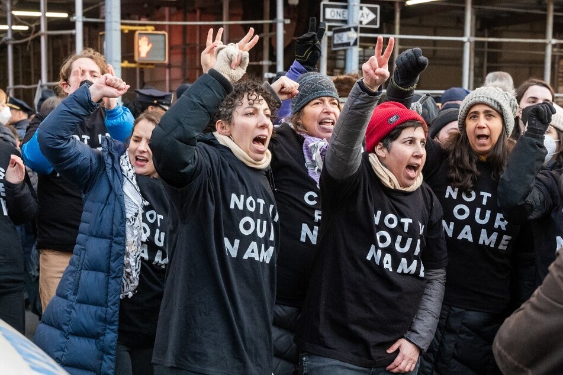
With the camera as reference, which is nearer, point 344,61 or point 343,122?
point 343,122

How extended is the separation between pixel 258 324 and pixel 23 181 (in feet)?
7.65

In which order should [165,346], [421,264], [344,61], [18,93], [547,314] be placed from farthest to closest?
[18,93] → [344,61] → [421,264] → [165,346] → [547,314]

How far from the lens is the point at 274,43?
1157 centimetres

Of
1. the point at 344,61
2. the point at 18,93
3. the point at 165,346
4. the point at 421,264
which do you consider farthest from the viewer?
the point at 18,93

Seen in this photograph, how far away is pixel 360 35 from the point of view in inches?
394

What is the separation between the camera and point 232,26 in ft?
39.9

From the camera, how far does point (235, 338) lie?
9.41 feet

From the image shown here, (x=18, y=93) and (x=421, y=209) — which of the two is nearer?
(x=421, y=209)

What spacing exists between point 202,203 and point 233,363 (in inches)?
25.6

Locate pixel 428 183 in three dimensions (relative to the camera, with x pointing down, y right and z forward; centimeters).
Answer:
(-2, 84, 411)

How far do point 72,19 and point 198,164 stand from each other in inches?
285

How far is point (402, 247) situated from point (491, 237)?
2.86 feet

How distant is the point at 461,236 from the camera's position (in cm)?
397

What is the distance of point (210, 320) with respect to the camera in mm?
2859

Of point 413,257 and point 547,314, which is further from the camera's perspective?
point 413,257

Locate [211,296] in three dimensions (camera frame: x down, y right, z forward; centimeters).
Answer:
(44, -28, 288)

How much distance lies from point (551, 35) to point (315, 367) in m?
10.8

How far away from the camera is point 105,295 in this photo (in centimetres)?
342

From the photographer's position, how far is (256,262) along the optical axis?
9.77 ft

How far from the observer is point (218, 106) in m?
2.82

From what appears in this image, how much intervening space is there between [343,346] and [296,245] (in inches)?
26.4

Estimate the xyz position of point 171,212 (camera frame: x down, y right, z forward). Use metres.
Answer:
(0.10, -0.46, 3.03)
